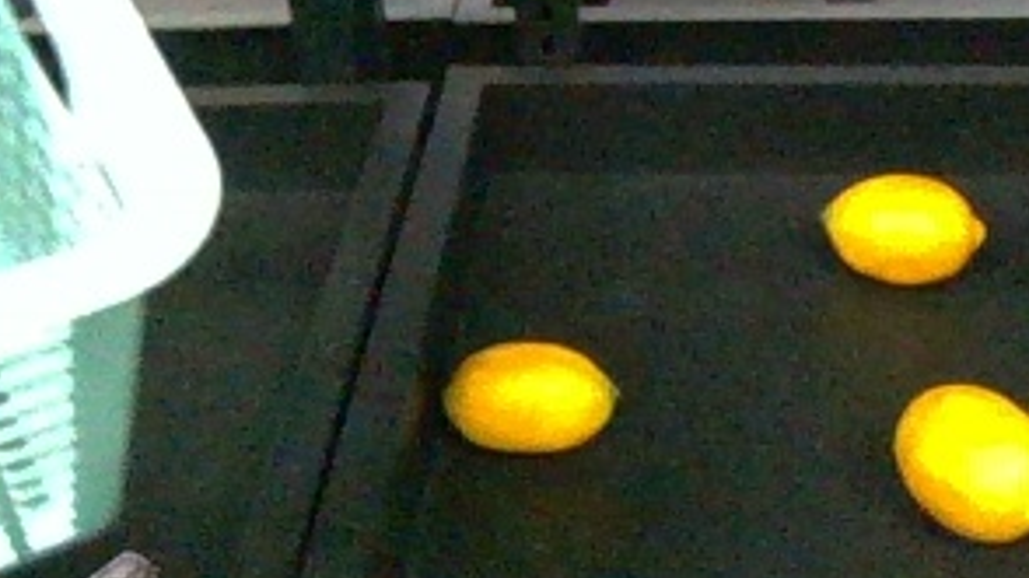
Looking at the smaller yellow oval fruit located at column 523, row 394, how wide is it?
~59 mm
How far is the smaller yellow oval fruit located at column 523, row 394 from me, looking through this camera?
~710 mm
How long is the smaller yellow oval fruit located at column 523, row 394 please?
~89 mm
